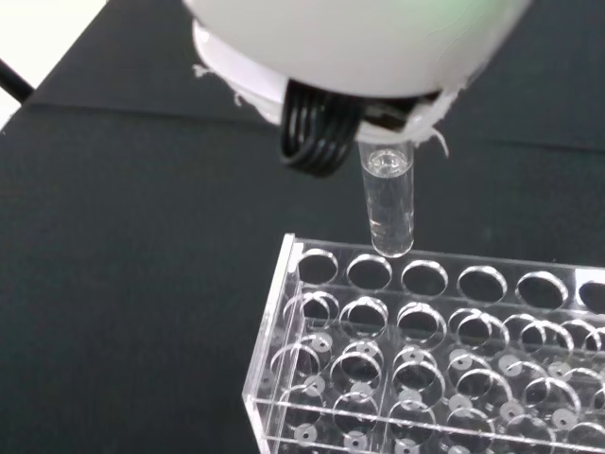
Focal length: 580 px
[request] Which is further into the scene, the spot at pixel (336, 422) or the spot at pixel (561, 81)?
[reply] the spot at pixel (561, 81)
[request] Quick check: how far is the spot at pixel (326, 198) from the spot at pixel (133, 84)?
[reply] about 20.8 centimeters
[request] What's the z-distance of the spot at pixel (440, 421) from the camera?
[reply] about 27.6 centimeters
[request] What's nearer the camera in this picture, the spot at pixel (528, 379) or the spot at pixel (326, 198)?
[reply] the spot at pixel (528, 379)
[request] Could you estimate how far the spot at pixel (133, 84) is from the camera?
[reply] about 48.0 centimeters
